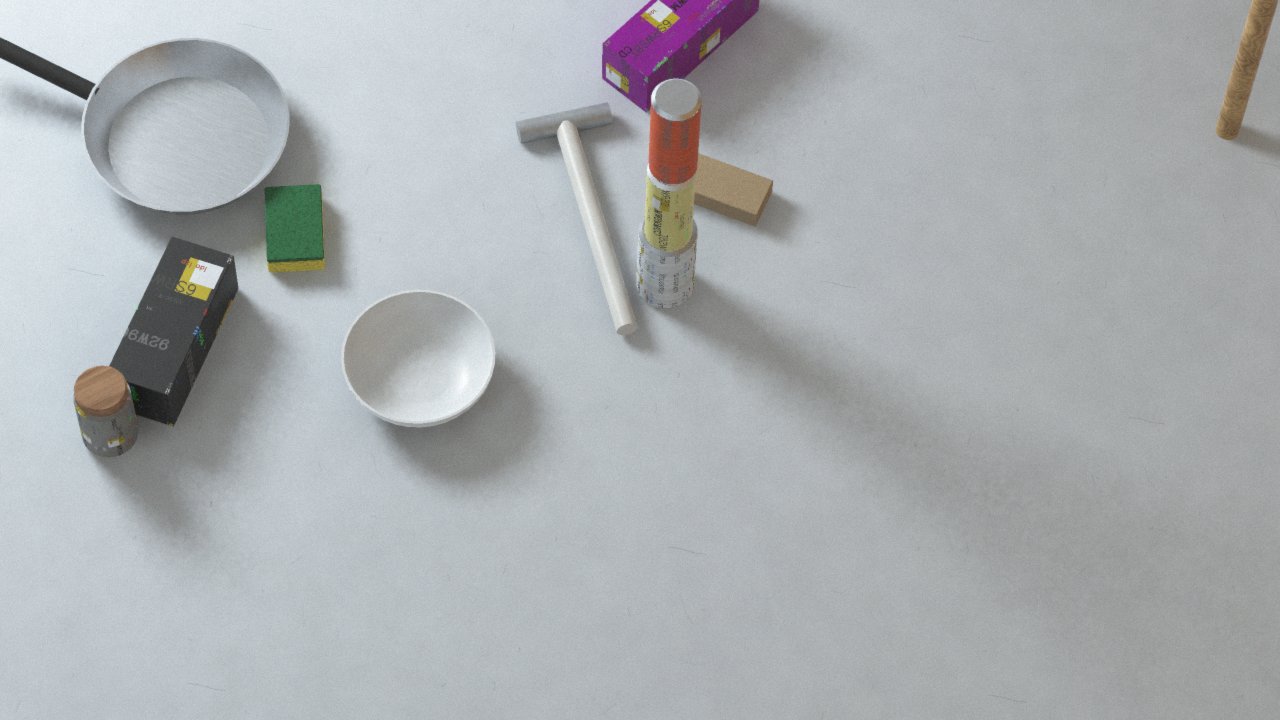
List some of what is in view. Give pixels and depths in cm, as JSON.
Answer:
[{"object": "box", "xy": [175, 327], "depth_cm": 403.8}, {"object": "can", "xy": [665, 271], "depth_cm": 407.2}]

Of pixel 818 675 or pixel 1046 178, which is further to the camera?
pixel 1046 178

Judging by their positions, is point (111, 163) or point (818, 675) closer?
point (818, 675)

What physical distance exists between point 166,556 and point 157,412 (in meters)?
0.169

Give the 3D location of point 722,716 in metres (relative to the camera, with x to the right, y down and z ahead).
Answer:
(0.088, 0.382, 3.899)

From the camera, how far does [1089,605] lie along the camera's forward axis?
3973mm

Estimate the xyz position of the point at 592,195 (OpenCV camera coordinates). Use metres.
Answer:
(-0.055, -0.189, 4.192)

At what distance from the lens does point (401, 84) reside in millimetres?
4292

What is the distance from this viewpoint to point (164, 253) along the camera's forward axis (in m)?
4.085

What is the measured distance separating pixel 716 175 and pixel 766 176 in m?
0.067

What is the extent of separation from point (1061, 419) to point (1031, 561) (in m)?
0.183

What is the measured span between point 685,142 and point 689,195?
113 millimetres

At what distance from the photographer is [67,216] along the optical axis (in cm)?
419.2

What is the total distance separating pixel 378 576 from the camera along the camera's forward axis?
3.973 m

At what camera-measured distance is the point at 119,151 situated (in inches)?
166.63

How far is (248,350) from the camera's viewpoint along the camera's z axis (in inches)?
161.79

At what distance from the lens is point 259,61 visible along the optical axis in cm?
424.9
